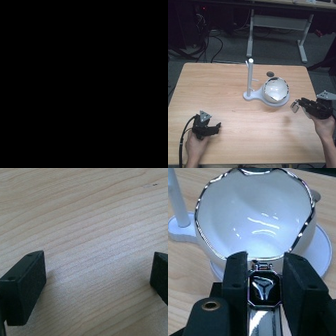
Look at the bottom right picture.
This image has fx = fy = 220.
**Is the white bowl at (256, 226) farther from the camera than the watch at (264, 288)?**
Yes

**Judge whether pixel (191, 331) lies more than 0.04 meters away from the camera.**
Yes

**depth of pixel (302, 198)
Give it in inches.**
10 inches

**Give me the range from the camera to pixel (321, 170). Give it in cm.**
175 centimeters

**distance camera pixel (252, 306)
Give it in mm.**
96 millimeters

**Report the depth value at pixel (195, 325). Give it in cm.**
6 centimeters

